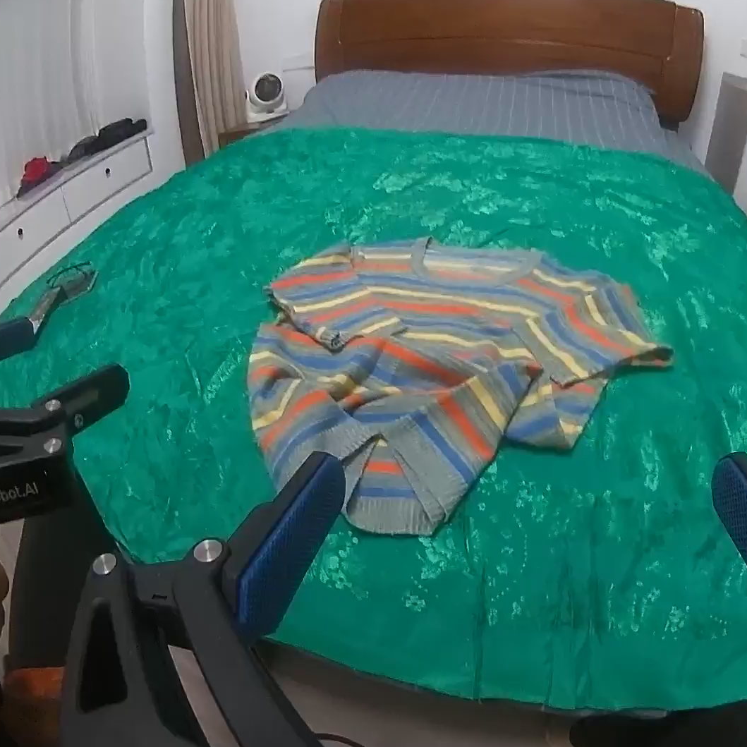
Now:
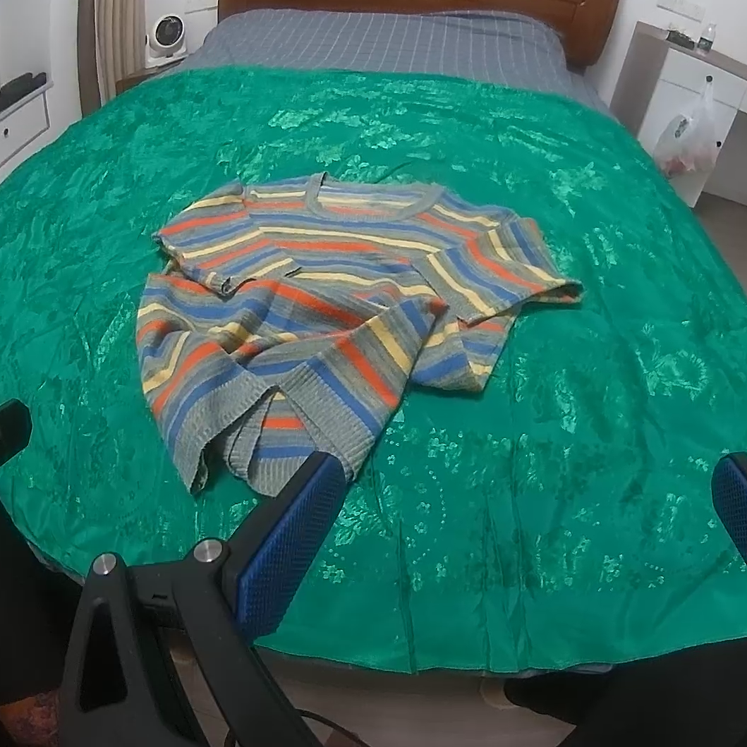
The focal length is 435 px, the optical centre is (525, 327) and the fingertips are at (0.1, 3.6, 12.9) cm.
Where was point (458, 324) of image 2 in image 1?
[553, 386]
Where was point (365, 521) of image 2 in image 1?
[451, 559]
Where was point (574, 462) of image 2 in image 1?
[653, 518]
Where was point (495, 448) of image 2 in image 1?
[579, 501]
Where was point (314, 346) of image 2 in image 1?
[417, 400]
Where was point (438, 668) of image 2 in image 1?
[500, 698]
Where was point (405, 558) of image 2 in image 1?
[485, 595]
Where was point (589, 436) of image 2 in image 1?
[669, 494]
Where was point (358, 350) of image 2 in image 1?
[458, 407]
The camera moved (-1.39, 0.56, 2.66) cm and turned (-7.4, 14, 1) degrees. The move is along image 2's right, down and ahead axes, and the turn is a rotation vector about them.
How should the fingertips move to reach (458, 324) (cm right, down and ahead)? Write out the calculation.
In image 1: (553, 386)
Lens distortion: too large to triangulate
Estimated depth ~ 38.2 cm
Right of the camera = (x - centre x) * depth / focal length = (458 - 525) * 38.2 / 435 = -5.9 cm
Down from the camera = (y - centre y) * depth / focal length = (324 - 327) * 38.2 / 435 = -0.3 cm
Offset = (right, down, depth) - fingertips = (-5.9, -0.3, 38.2) - (0.1, 3.6, 12.9) = (-6.0, -3.9, 25.3) cm
Would closing now pinch that exact spot? no
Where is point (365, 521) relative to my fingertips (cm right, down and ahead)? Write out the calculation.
In image 1: (451, 559)
Lens distortion: too large to triangulate
Estimated depth ~ 26.1 cm
Right of the camera ~ -10.9 cm
Down from the camera ~ 13.3 cm
Offset = (right, down, depth) - fingertips = (-10.9, 13.3, 26.1) - (0.1, 3.6, 12.9) = (-11.0, 9.7, 13.2) cm
Would closing now pinch that exact spot? no
